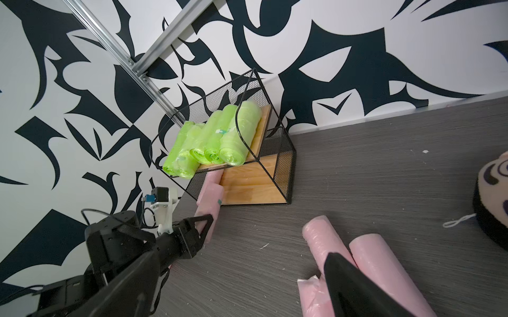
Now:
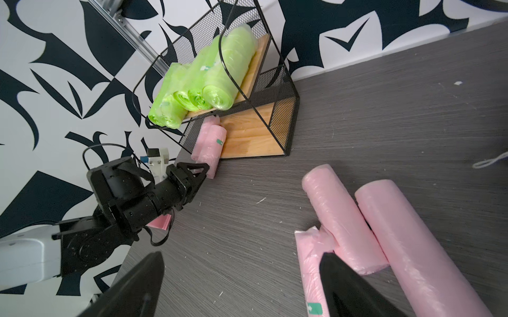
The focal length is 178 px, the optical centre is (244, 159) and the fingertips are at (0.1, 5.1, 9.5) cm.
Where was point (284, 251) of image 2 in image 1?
[288, 300]
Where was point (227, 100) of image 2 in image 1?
[240, 159]
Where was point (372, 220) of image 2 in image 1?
[366, 272]
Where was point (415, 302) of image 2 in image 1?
out of view
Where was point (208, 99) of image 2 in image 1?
[223, 158]
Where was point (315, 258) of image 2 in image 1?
[317, 307]
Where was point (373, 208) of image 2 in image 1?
[365, 259]
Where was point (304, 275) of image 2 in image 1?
out of view
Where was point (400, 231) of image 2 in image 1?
[389, 282]
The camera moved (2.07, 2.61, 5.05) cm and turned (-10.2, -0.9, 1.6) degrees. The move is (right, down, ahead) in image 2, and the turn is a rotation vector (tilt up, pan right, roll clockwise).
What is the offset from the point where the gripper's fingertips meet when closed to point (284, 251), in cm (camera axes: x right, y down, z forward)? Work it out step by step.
Same point in image 1: (288, 300)
Lens distortion: small
Without the rotation = (288, 300) rotated by (10.2, 0.9, -1.6) degrees = (289, 254)
Disparity in x = 289 - 284 = 5 px, too small to triangulate
Depth by eye ≈ 29.5 cm
Right of the camera ≈ 6.7 cm
Down from the camera ≈ 14.3 cm
From the fingertips = (right, down, depth) - fingertips = (6.7, 14.3, 29.5) - (0.1, 5.1, 9.5) = (6.6, 9.2, 20.0) cm
Would closing now pinch that exact spot? no
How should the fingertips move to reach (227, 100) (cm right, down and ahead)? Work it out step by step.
Same point in image 1: (240, 159)
Lens distortion: small, but non-square pixels can throw off triangulation
Depth by eye ≈ 27.1 cm
Right of the camera ≈ -2.6 cm
Down from the camera ≈ -8.5 cm
From the fingertips = (right, down, depth) - fingertips = (-2.6, -8.5, 27.1) - (0.1, 5.1, 9.5) = (-2.7, -13.6, 17.6) cm
Would closing now pinch that exact spot? no
